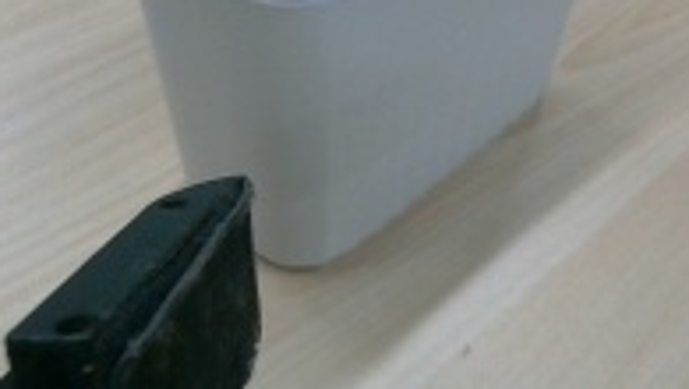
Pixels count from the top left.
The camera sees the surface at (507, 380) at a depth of 23 cm.
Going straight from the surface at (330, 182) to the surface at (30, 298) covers 10 cm.
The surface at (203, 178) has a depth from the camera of 25 cm.
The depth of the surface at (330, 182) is 22 cm.
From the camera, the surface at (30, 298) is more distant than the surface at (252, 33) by 7 cm.
